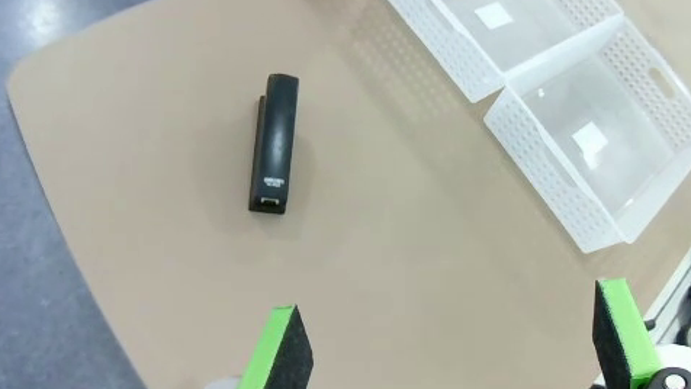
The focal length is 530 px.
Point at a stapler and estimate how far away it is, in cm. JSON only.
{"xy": [275, 142], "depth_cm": 43.4}
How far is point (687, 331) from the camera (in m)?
0.714
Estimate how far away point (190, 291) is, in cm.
40.4
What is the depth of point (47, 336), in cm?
103.8
